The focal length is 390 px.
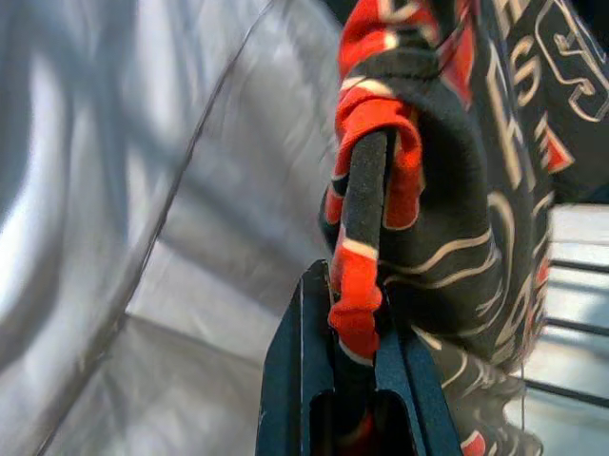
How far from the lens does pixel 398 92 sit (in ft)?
0.235

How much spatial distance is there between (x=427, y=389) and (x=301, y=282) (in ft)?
0.105

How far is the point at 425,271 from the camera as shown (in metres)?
0.093

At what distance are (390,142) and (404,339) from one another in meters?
0.038

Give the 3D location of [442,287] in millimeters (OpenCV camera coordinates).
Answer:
(36, 17, 98)

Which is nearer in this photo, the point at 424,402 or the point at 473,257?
the point at 424,402

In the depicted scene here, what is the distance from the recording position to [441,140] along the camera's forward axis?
0.253 feet

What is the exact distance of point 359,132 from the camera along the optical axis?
0.066 meters

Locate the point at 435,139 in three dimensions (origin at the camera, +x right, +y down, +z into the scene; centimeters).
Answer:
(2.6, -1.7, 7.7)

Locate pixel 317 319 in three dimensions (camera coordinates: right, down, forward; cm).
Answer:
(0.3, 1.9, 7.6)

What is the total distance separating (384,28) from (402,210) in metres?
0.037

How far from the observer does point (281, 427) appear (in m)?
0.062

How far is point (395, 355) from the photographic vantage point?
0.070 metres

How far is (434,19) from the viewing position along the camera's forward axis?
79mm

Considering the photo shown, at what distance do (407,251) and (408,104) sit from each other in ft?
0.110

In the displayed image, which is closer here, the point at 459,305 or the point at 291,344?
the point at 291,344

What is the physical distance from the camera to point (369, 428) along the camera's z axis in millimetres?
68

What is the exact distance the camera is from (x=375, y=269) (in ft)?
0.215

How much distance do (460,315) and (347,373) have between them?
53mm
